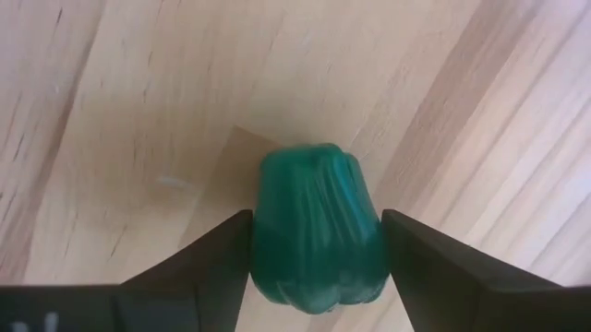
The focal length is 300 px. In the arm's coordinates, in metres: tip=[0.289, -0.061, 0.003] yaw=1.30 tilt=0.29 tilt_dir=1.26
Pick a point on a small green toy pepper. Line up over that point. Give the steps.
Small green toy pepper: pixel (320, 233)
Spot straight below the gripper: (322, 217)
Error right in the image ≈ -0.008 m
Error up in the image ≈ 0.006 m (as if seen from straight overhead; perspective puts the point's pixel below the landing spot)
Image right, in the arm's axes = (cos(yaw), sin(yaw)) = (cos(1.30), sin(1.30)) = (0.267, 0.964)
Image up, in the arm's axes = (-sin(yaw), cos(yaw)) = (-0.964, 0.267)
Move = error right × image right + error up × image up = -0.008 × (0.267, 0.964) + 0.006 × (-0.964, 0.267) = (-0.008, -0.006) m
Target = tip + move = (0.289, -0.061) + (-0.008, -0.006) = (0.281, -0.067) m
Distance to move = √((-0.008)² + (-0.006)²) = 0.010 m
Already lined up (within 0.02 m)? 0.010 < 0.02, so yes
